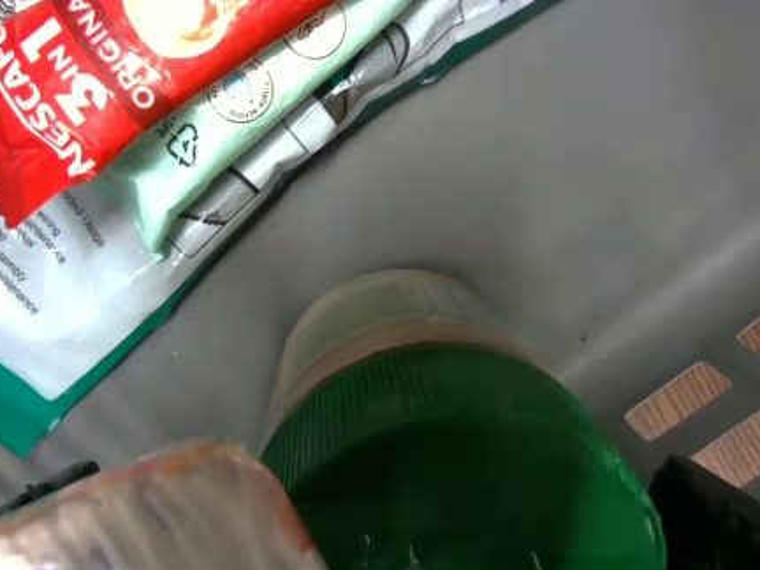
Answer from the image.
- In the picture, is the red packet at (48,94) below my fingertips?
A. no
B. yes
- A
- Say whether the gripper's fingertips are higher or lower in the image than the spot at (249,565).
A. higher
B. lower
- A
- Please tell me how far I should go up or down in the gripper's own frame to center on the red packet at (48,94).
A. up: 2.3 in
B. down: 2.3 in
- A
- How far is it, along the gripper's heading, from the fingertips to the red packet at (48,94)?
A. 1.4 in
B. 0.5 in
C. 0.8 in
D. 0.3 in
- A
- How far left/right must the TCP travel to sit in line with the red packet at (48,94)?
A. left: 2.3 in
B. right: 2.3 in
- A
